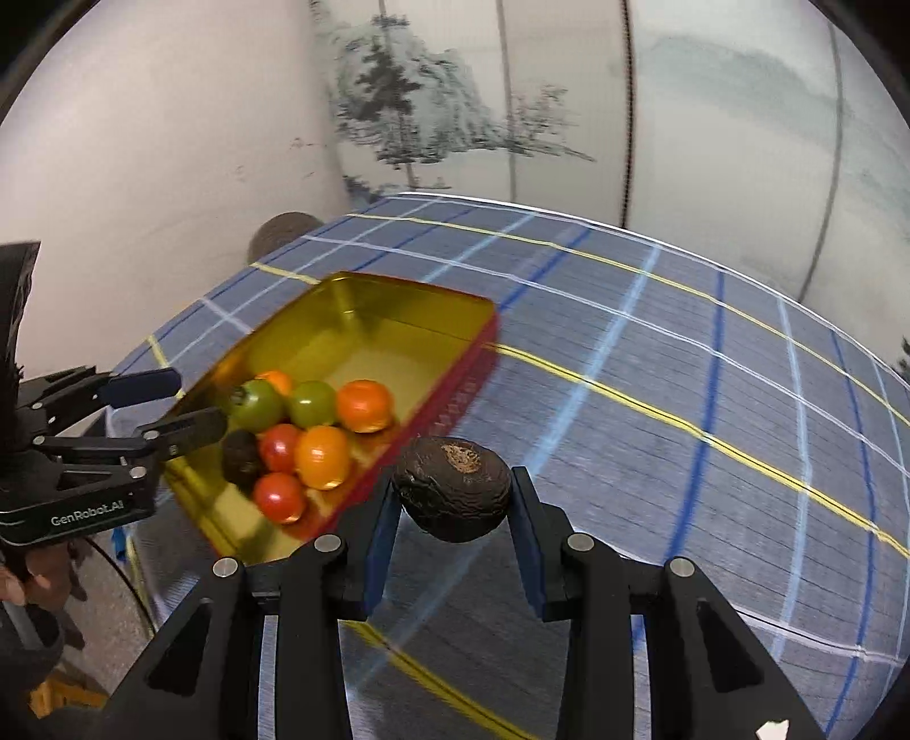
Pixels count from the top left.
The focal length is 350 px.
Would you say the dark brown wrinkled fruit at (453,484) is wider than 2 cm?
A. Yes
B. No
A.
At what distance from the camera does the dark brown wrinkled fruit at (453,484) appear?
A. 22.0 cm
B. 10.1 cm
B.
Checking: how far is the red fruit at (279,440) from the dark brown wrinkled fruit at (453,484)?
A. 29.8 cm
B. 15.2 cm
B.
From where this photo was taken, how far away is the red fruit at (279,440)?
A. 12.1 cm
B. 20.4 cm
B.
